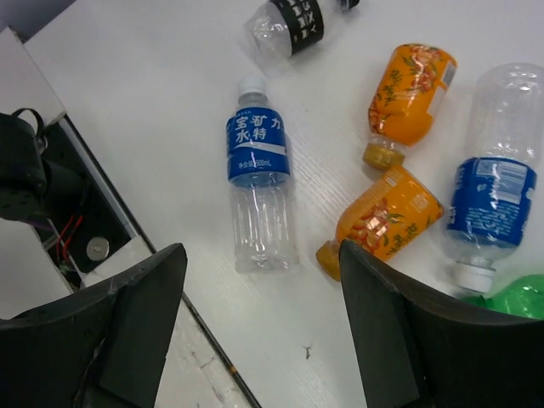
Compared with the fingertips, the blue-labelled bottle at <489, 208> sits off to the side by 187 mm to the right.
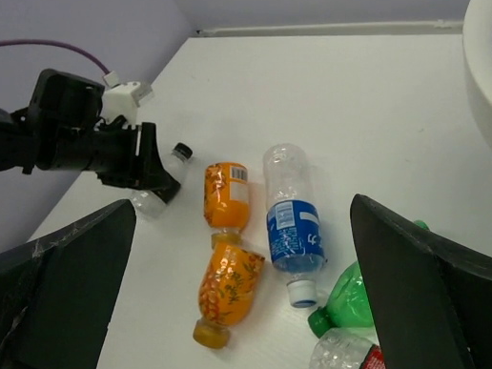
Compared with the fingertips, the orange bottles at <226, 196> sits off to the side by 32 mm to the left.
